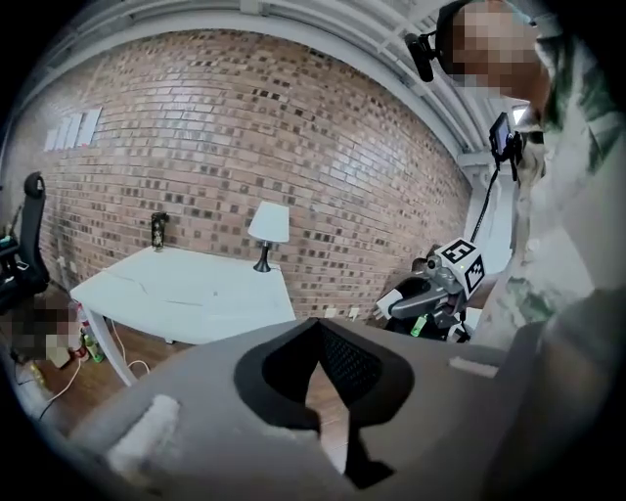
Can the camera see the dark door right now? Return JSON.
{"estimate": false}
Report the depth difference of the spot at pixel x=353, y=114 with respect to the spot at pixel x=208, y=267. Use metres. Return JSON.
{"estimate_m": 0.176}
